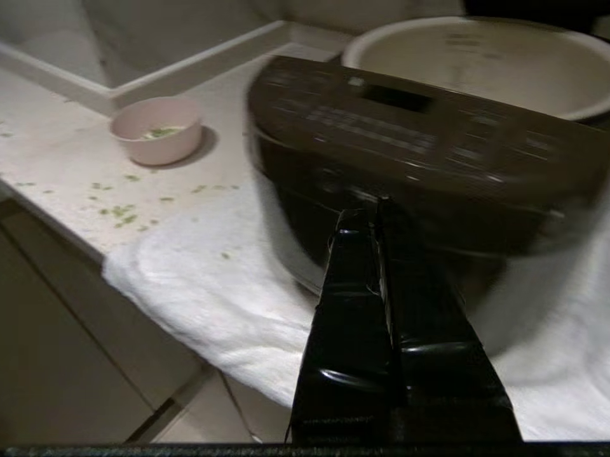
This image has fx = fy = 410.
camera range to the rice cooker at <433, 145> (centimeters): 21
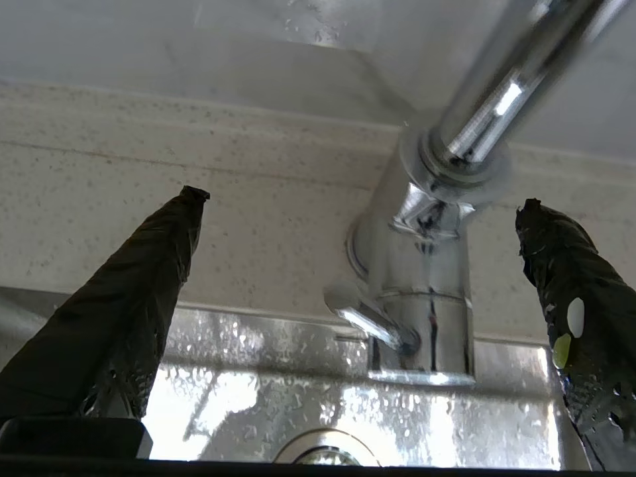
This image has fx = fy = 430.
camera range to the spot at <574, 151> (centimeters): 25
